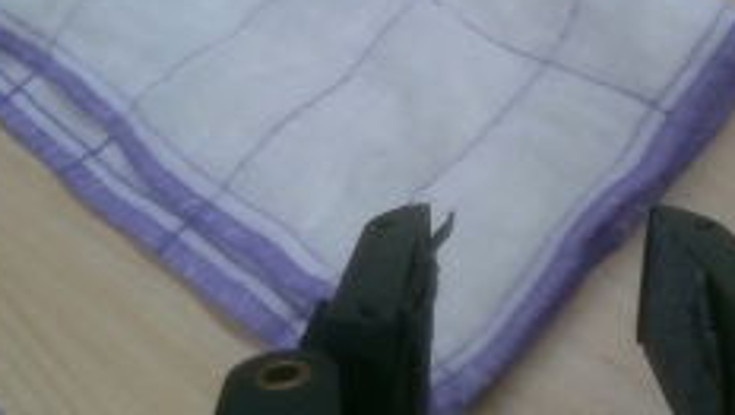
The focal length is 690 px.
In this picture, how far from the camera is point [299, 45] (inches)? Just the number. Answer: 8.6
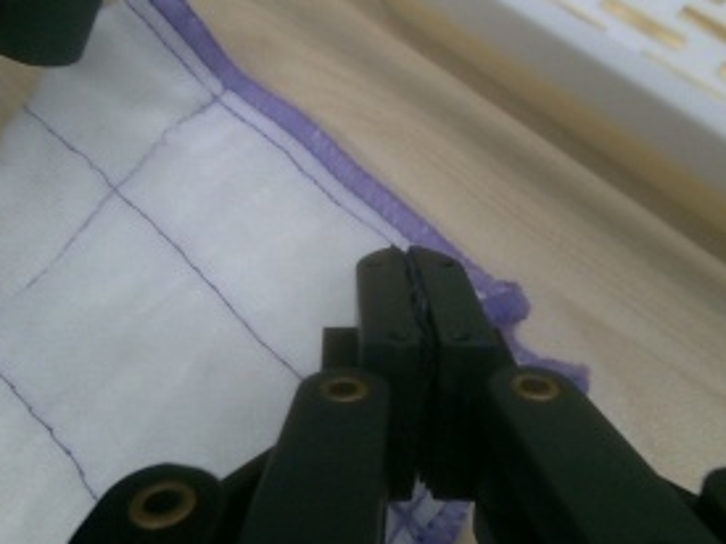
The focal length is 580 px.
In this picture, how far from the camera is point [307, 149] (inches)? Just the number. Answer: 5.7
